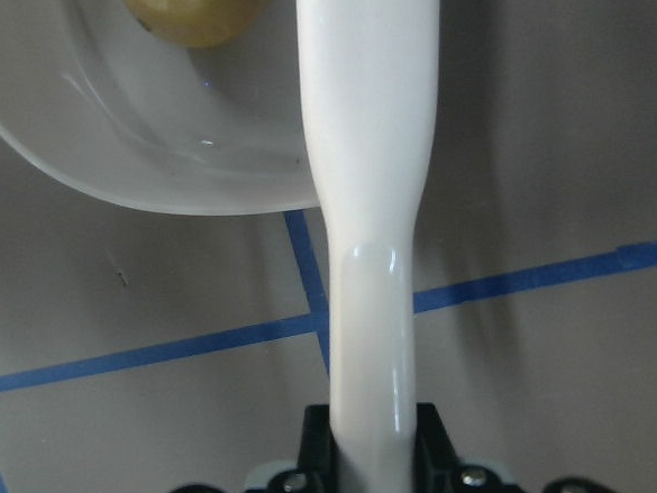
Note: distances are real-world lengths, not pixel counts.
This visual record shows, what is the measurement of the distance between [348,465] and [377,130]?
0.093 metres

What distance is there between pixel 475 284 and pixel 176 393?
169 mm

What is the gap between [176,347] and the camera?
0.914 ft

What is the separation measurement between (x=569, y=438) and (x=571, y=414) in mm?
12

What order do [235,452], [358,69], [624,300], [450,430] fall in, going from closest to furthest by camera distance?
[358,69] → [624,300] → [450,430] → [235,452]

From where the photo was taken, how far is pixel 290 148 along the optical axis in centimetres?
23.7

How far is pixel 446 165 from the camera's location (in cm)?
23.1

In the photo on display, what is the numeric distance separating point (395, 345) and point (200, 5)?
14.9cm

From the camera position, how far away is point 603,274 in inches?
8.96

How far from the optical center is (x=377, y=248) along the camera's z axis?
0.486 feet

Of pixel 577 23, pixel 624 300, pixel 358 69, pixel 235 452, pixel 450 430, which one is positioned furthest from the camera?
pixel 235 452

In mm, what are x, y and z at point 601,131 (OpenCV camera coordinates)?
(113, -48, 215)

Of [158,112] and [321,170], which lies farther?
[158,112]

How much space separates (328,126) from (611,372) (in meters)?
0.179

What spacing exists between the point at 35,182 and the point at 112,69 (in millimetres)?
77

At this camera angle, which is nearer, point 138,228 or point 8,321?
point 138,228

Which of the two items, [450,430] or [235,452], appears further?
[235,452]

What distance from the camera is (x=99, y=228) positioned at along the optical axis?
27.2cm

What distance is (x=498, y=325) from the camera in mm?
242

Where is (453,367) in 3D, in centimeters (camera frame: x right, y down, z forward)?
(6.0, 5.8, 25.0)

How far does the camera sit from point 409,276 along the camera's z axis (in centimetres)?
15.2

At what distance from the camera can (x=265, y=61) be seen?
234mm

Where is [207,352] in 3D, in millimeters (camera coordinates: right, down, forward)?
(-64, 56, 275)
